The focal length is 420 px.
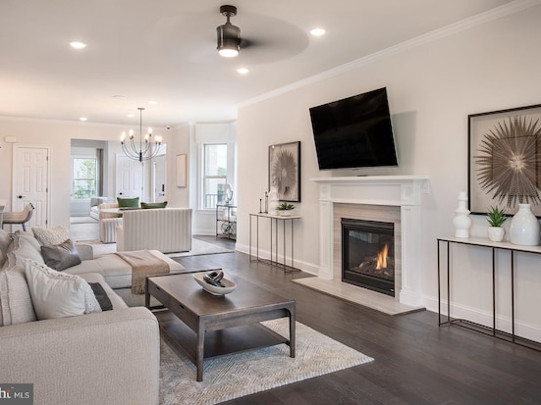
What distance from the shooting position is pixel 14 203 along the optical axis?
911 centimetres

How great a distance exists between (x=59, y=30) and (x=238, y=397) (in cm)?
368

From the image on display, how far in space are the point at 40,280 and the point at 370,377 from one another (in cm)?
195

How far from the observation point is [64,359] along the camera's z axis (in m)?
1.78

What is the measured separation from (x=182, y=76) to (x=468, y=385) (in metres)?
4.88

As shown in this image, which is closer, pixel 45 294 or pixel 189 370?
pixel 45 294

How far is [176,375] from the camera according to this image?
2.61 meters

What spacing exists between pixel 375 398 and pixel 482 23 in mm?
3166

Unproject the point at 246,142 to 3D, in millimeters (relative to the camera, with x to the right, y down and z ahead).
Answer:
(-411, -1053, 7405)

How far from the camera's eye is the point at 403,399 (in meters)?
2.33

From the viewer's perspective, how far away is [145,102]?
7.48 metres

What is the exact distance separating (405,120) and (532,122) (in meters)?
1.32

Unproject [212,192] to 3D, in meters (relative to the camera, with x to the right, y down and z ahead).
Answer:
(-1.36, -0.23, 9.95)

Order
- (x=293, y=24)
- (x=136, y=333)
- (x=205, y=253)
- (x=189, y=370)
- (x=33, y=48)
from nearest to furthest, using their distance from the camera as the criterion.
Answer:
(x=136, y=333)
(x=189, y=370)
(x=293, y=24)
(x=33, y=48)
(x=205, y=253)

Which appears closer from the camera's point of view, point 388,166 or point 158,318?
point 158,318

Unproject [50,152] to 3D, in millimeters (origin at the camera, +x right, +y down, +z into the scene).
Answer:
(-4857, -1107, 9432)

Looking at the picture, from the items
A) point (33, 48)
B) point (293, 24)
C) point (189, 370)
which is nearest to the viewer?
point (189, 370)

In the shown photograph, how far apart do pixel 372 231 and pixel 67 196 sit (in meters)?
7.58

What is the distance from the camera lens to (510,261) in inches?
133

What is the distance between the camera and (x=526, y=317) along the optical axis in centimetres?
326

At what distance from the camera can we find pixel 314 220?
18.8ft

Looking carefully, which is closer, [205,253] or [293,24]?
[293,24]

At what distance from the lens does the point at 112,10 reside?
3573mm
